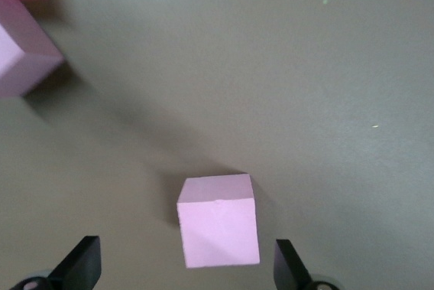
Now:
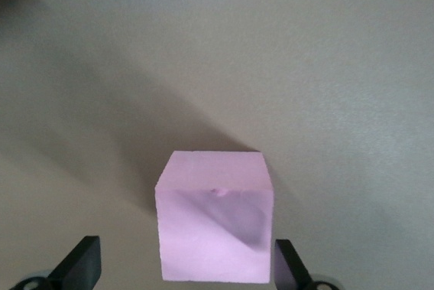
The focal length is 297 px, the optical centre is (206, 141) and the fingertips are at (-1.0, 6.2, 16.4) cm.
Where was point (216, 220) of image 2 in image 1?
[219, 222]
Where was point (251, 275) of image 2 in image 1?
[246, 258]
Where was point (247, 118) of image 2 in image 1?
[236, 151]
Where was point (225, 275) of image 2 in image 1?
[228, 260]
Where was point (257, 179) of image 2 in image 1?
[244, 192]
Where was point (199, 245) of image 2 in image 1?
[209, 240]
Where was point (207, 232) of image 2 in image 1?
[214, 231]
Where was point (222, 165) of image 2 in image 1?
[221, 185]
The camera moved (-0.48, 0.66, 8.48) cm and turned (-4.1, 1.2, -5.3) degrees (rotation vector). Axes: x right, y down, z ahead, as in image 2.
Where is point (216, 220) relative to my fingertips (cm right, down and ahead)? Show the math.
Same point in image 1: (219, 222)
Lens distortion: small
Corrected for the turn = (219, 222) rotated by (4.1, -1.2, 5.3) degrees = (206, 200)
Parallax in y = 200 - 220 = -20 px
Pixels from centre = 200 - 141 = 59 px
Depth = (focal length * move down - pixels from centre * move ahead) / parallax = (297 * 0.66 - 59 * 8.48) / (-20) = (196.02 - 500.32) / (-20) = -304.3 / (-20) = 15.2 cm
Right of the camera = (x - centre x) * depth / focal length = (216 - 206) * 15.2 / 297 = 0.5 cm
Down from the camera = (y - centre y) * depth / focal length = (220 - 141) * 15.2 / 297 = 4.0 cm
Offset = (right, down, depth) - fingertips = (0.5, 4.0, 15.2) - (-1.0, 6.2, 16.4) = (1.5, -2.2, -1.2) cm
Is that point where the fingertips would close? no
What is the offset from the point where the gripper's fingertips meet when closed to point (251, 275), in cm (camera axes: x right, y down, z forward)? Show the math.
Same point in image 1: (246, 258)
Lens distortion: small
Corrected for the turn = (246, 258) rotated by (4.1, -1.2, 5.3) degrees = (229, 237)
Parallax in y = 237 - 275 = -38 px
Pixels from centre = 237 - 141 = 96 px
Depth = (focal length * move down - pixels from centre * move ahead) / parallax = (297 * 0.66 - 96 * 8.48) / (-38) = (196.02 - 814.08) / (-38) = -618.06 / (-38) = 16.3 cm
Right of the camera = (x - centre x) * depth / focal length = (251 - 206) * 16.3 / 297 = 2.5 cm
Down from the camera = (y - centre y) * depth / focal length = (275 - 141) * 16.3 / 297 = 7.4 cm
Offset = (right, down, depth) - fingertips = (2.5, 7.4, 16.3) - (-1.0, 6.2, 16.4) = (3.5, 1.2, -0.1) cm
Is that point where the fingertips would close? maybe
